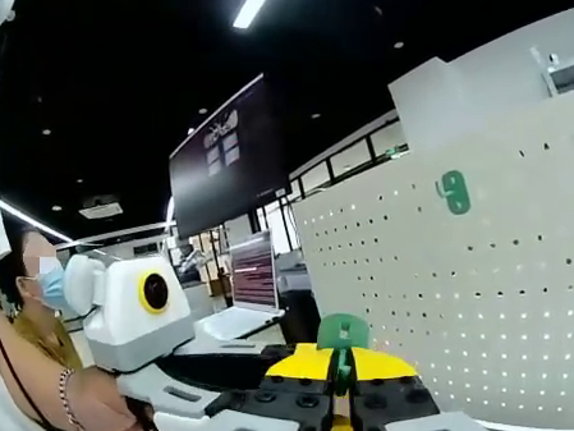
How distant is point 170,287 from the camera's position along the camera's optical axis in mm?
164

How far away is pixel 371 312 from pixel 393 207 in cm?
16.5

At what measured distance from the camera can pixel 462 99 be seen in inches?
83.50

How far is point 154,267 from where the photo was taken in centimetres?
15.7

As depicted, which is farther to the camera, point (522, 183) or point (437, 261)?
point (437, 261)

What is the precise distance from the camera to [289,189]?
64.3cm

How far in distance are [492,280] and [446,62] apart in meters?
3.036

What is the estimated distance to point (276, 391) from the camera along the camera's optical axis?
0.068 meters

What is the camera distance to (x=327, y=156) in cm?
457.2

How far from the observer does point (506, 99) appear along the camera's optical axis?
1727mm

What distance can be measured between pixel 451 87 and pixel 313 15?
61.22 inches

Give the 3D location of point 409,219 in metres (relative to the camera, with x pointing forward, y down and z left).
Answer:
(0.287, 0.004, -0.140)

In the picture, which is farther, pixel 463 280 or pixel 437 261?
pixel 437 261

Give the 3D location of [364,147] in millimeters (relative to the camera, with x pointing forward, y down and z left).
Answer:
(3920, -1047, -1167)

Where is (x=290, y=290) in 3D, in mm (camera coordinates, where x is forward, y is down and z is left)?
(2949, 840, -29)

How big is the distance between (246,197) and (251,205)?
0.090ft

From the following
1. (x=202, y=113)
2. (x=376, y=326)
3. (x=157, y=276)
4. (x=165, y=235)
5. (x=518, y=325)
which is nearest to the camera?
(x=157, y=276)

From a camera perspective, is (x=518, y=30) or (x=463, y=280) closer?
(x=463, y=280)

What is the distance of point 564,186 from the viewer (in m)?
0.131

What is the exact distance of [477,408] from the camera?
0.698ft

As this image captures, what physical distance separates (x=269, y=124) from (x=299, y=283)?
8.571ft

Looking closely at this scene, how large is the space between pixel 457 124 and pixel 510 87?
2.340 feet

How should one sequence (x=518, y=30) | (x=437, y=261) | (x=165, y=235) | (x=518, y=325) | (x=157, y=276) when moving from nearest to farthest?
(x=157, y=276)
(x=518, y=325)
(x=437, y=261)
(x=518, y=30)
(x=165, y=235)
